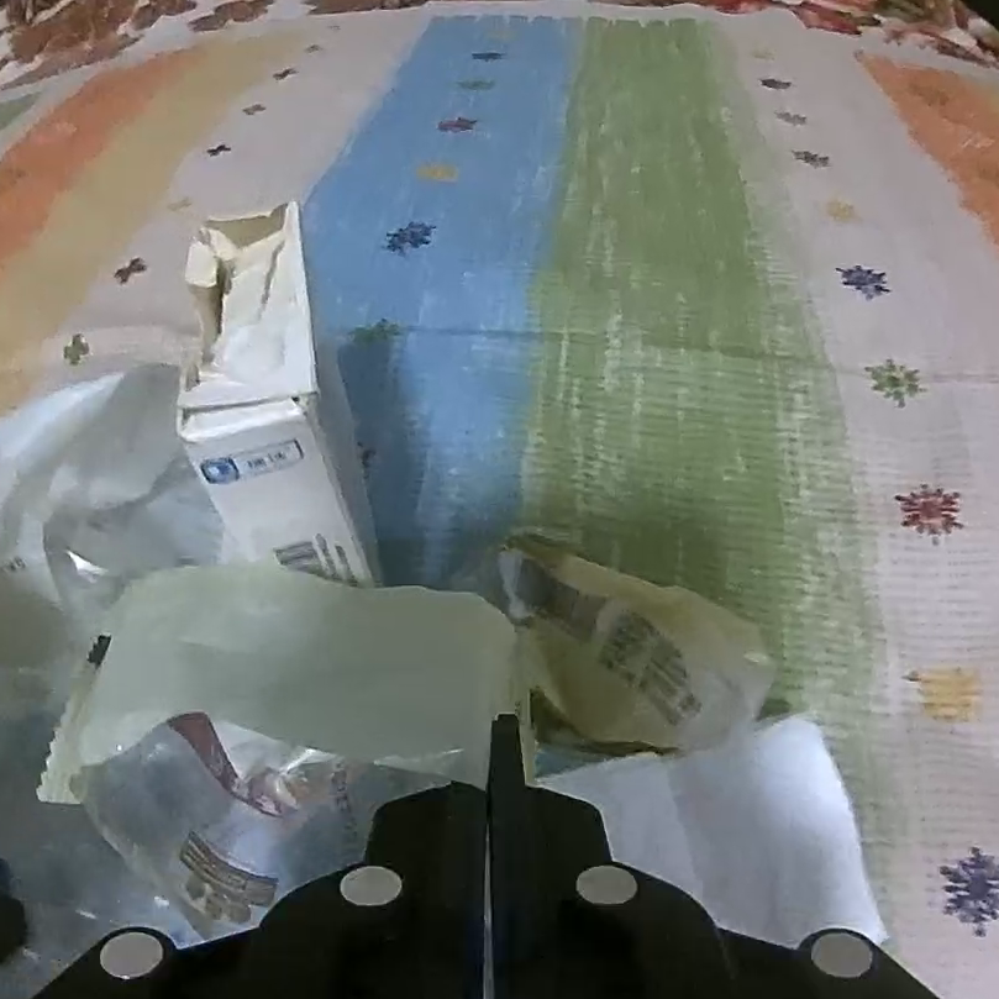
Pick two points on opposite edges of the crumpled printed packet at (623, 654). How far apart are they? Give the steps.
Real size ≈ 4.0 cm
Edge pixels: (593, 745), (648, 582)
Size in pixels = √((648 - 593)² + (745 - 582)²) = 172 px
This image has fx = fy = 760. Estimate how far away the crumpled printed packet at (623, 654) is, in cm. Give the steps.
Depth = focal length · real size / size in pixels = 760 · 4.0 / 172 = 17.7 cm
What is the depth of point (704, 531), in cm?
21.4
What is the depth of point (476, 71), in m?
0.413
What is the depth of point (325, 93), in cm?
41.4
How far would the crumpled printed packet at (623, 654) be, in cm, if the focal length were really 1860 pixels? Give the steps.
Depth = focal length · real size / size in pixels = 1860 · 4.0 / 172 = 43.3 cm
